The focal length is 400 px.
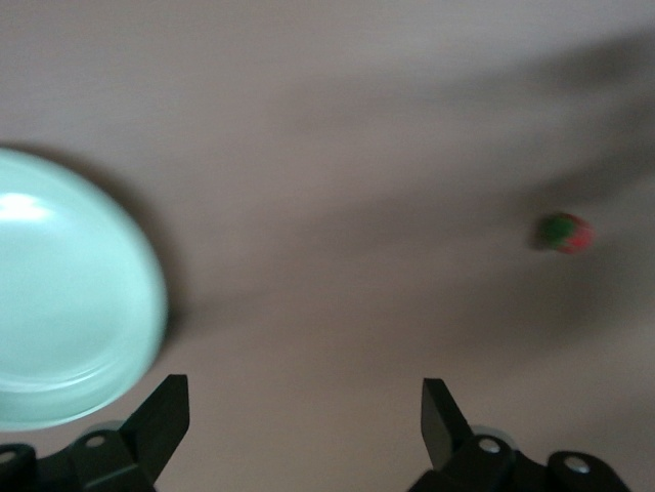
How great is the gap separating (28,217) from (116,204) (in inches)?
2.57

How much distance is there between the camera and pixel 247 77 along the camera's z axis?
0.26 metres

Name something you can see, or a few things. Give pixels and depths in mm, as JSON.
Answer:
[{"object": "mid-table strawberry", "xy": [566, 233], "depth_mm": 318}, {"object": "plate", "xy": [61, 308], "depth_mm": 283}]

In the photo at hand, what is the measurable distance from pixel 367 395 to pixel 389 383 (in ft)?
0.07

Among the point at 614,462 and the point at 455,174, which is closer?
the point at 455,174

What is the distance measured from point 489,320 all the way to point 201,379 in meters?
0.25

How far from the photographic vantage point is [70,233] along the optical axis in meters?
0.27

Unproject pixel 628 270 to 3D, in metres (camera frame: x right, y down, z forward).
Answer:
(0.274, 0.018, 0.361)

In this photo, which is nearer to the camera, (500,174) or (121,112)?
(121,112)

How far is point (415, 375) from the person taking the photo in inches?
14.06

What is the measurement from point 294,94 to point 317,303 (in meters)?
0.16

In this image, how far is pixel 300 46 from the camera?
0.26m

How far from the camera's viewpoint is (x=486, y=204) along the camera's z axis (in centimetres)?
31.6

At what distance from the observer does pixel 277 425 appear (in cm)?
35.1

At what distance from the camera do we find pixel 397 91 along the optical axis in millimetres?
277

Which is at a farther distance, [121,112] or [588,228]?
[588,228]

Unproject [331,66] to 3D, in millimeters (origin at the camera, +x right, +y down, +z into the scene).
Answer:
(0, -123, 265)

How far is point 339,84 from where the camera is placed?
26.9cm
